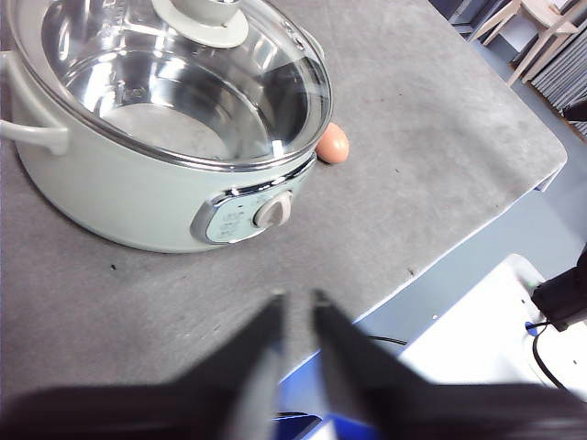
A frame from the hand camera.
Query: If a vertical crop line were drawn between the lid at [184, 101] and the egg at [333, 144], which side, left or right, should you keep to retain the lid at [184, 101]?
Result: left
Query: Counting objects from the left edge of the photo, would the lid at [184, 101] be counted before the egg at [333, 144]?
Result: yes
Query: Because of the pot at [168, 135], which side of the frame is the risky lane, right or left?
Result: left
